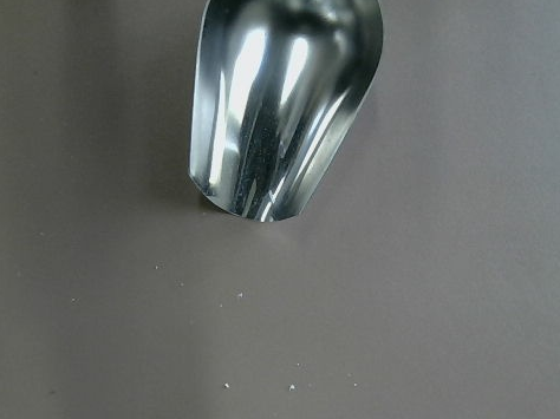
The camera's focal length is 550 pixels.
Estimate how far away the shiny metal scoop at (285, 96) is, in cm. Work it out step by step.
Physical size ≈ 9.1 cm
Opposite edges: (195, 88), (360, 103)
Size in the image = √((360 - 195)² + (103 - 88)²) = 166 px
Distance from the camera = focal length × physical size / size in the image = 550 × 9.1 / 166 = 30.2 cm
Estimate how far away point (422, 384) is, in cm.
33.4
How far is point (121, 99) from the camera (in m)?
0.330
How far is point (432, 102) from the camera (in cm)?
32.9
